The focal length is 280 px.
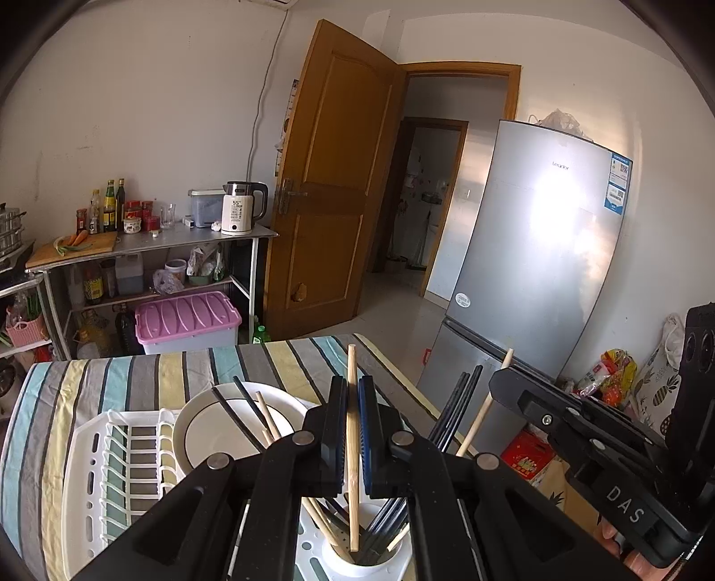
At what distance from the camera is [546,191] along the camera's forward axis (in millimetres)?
625

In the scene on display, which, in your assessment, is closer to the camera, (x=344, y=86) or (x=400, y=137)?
(x=344, y=86)

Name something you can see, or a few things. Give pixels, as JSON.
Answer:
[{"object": "wooden chopstick", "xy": [352, 451]}]

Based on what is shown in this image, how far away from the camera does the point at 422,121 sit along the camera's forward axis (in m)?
2.440

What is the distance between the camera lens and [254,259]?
1221mm

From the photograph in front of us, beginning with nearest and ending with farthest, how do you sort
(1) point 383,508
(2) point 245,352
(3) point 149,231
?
(1) point 383,508 → (2) point 245,352 → (3) point 149,231

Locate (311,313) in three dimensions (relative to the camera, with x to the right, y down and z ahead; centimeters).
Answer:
(-28.5, 0.2, 180.2)

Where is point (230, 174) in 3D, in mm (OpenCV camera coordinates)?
(-710, -789, 1316)

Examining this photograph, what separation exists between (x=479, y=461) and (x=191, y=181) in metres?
1.615

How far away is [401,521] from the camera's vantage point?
0.186 meters

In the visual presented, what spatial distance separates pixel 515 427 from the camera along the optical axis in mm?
835

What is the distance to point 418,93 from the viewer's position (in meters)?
2.333

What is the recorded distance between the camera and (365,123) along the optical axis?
1357mm

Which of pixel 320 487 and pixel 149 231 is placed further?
pixel 149 231

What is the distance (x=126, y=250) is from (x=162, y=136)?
2.270ft

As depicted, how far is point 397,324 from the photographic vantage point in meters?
2.308

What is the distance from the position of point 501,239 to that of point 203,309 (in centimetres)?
135.0

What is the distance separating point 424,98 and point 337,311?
8.491 ft
